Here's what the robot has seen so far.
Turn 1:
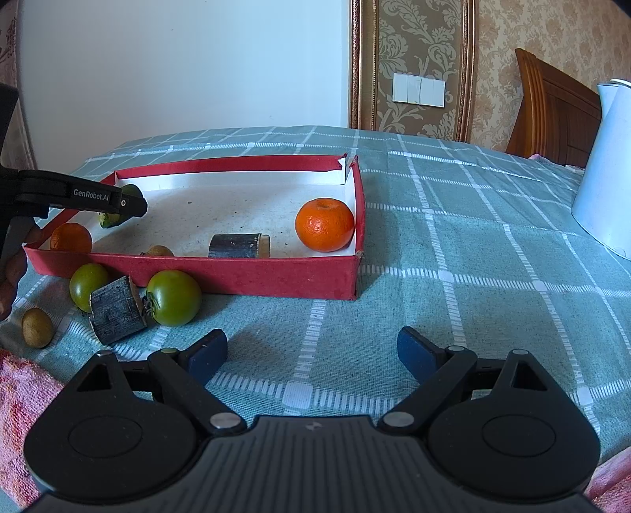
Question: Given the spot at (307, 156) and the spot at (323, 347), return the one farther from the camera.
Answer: The spot at (307, 156).

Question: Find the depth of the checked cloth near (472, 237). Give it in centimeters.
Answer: 25.0 cm.

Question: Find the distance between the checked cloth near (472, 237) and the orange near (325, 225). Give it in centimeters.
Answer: 14.8 cm.

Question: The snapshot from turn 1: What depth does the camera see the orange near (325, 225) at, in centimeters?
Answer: 21.0 cm.

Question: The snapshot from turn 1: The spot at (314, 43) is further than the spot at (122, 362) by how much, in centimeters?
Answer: 62.3 cm.

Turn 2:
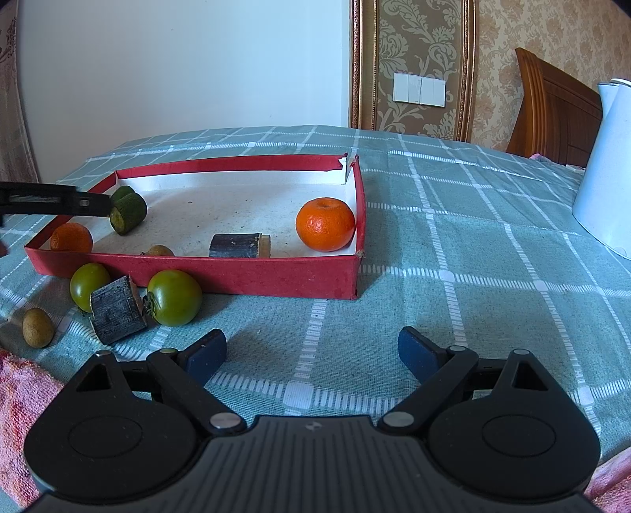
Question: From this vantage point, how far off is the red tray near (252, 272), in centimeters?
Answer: 17.2 cm.

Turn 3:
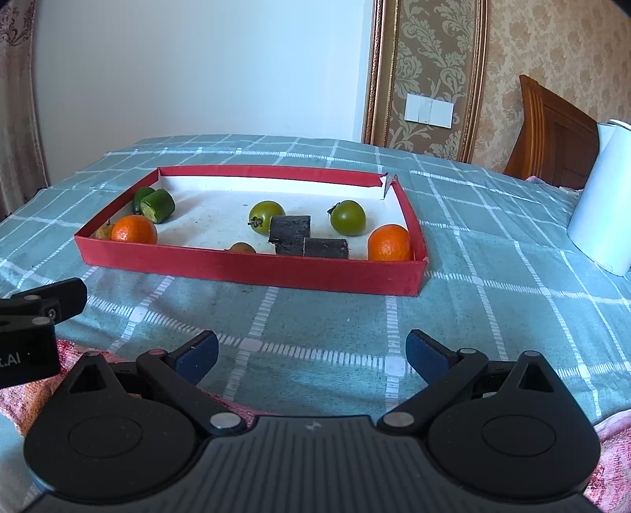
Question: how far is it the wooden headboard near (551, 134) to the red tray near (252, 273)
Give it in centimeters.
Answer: 124.9 cm.

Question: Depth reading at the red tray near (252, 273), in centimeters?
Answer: 21.6 cm.

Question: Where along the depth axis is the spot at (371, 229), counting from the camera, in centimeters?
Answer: 30.7 cm.

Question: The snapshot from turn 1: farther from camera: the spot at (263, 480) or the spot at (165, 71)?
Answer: The spot at (165, 71).

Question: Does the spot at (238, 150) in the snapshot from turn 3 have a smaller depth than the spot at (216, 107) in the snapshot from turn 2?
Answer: Yes.

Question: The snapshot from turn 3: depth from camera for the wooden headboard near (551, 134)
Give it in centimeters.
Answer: 79.2 cm.

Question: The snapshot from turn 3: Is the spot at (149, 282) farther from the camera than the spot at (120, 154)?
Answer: No.

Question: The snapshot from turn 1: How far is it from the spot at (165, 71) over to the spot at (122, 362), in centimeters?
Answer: 96.3 cm.

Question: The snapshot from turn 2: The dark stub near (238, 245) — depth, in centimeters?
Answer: 17.7 cm.

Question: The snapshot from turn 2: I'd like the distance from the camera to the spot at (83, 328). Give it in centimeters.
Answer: 15.7 cm.

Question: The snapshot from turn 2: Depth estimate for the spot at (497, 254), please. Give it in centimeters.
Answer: 22.7 cm.

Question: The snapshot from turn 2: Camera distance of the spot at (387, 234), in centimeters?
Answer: 25.0 cm.

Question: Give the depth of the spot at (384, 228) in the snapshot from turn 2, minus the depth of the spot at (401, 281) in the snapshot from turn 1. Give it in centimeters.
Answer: 5.6 cm.

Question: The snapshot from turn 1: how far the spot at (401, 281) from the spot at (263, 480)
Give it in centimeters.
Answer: 17.8 cm.

